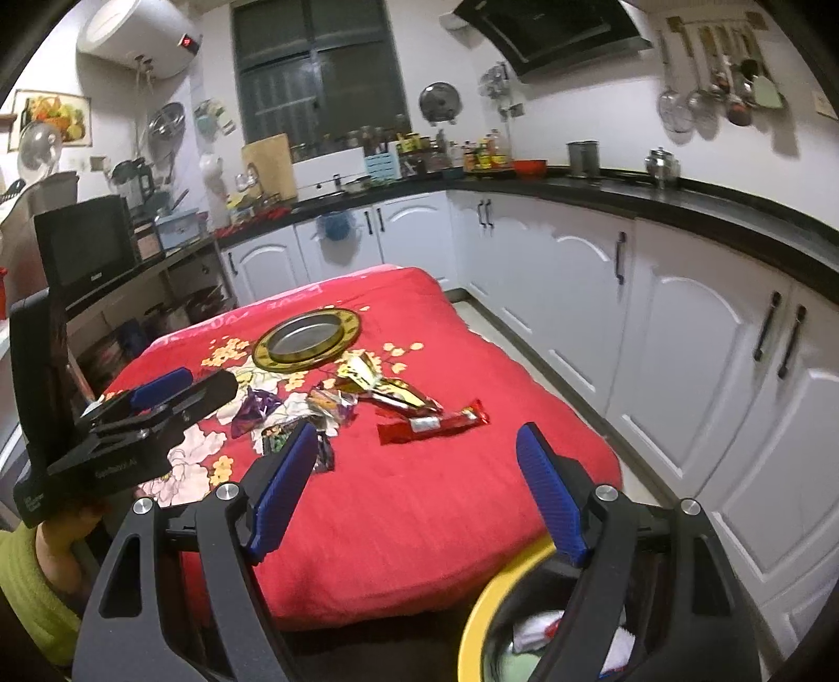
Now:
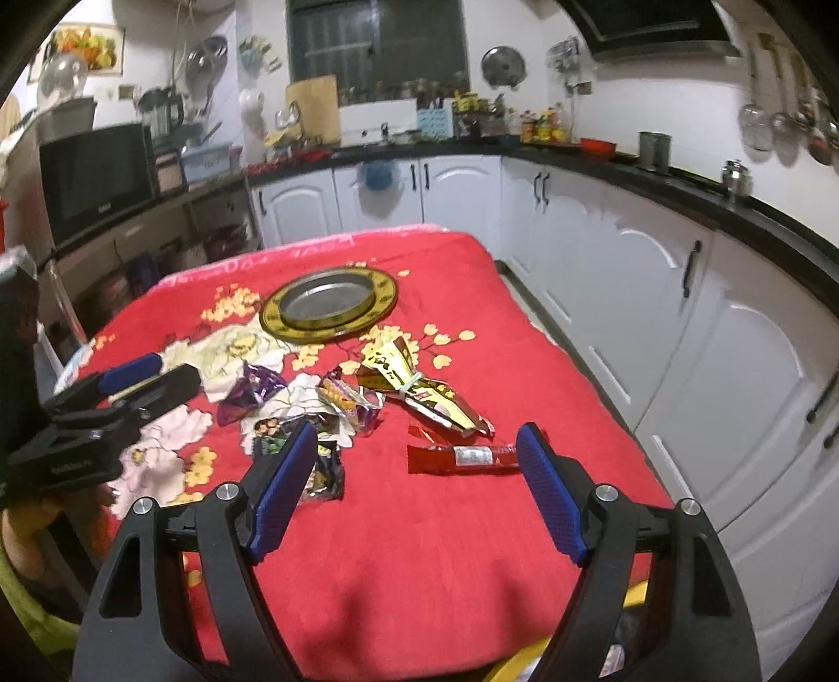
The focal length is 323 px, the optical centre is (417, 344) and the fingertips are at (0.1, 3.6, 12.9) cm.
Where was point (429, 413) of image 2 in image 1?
[390, 401]
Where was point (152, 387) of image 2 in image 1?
[191, 393]
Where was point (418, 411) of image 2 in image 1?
[382, 401]
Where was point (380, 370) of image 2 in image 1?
[352, 377]
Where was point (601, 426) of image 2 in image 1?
[531, 396]
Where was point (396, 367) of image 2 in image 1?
[363, 374]
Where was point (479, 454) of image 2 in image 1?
[428, 421]
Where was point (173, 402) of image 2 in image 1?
[212, 403]
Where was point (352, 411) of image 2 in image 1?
[334, 409]
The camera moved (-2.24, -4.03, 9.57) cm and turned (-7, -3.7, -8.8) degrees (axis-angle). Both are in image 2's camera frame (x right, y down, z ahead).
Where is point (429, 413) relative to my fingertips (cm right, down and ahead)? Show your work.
Same point in image 1: (390, 401)
Lens distortion: small
Corrected for the turn = (390, 401) rotated by (7, 3.7, 8.8) degrees = (406, 358)
Shift in y = 358 - 413 = -55 px
Pixels from centre = 358 - 344 = 14 px
Depth = (focal length * move down - pixels from centre * move ahead) / shift = (323 * (-4.03) - 14 * 9.57) / (-55) = (-1301.69 - 133.98) / (-55) = -1435.67 / (-55) = 26.1 cm
Right of the camera ~ 1.0 cm
Down from the camera ~ 5.7 cm
Offset = (right, down, depth) - fingertips = (1.0, 5.7, 26.1) - (0.1, 3.6, 12.9) = (0.9, 2.1, 13.2) cm
Would closing now pinch that exact spot? no
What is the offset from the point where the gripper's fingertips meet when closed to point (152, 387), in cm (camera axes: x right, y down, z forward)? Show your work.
Same point in image 1: (191, 393)
Lens distortion: too large to triangulate
Estimated depth ~ 11.3 cm
Right of the camera ~ -12.5 cm
Down from the camera ~ 2.1 cm
Offset = (right, down, depth) - fingertips = (-12.5, 2.1, 11.3) - (0.1, 3.6, 12.9) = (-12.6, -1.5, -1.6) cm
Would closing now pinch that exact spot? no
